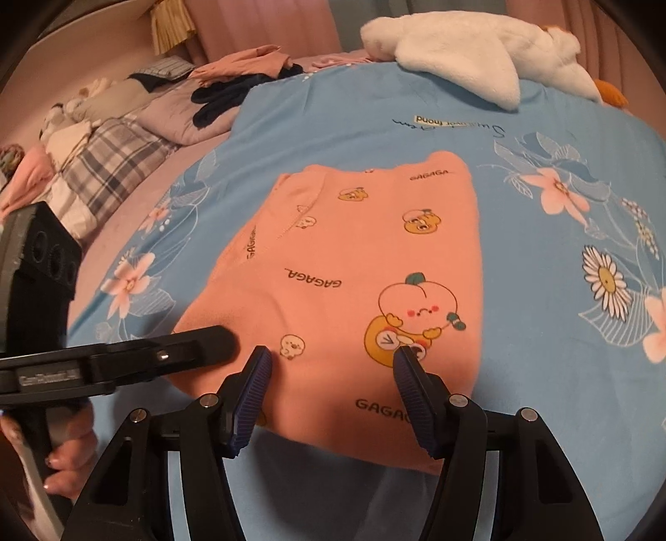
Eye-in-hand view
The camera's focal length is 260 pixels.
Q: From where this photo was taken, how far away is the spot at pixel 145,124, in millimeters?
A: 592 millimeters
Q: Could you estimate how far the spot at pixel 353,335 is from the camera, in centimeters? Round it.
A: 12 centimeters
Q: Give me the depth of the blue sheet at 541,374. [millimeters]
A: 104 millimeters
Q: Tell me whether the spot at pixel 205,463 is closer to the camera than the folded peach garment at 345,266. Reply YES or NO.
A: YES
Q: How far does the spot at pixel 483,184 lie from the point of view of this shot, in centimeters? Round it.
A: 21 centimeters
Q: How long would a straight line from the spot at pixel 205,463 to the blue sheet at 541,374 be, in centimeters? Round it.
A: 16 centimeters
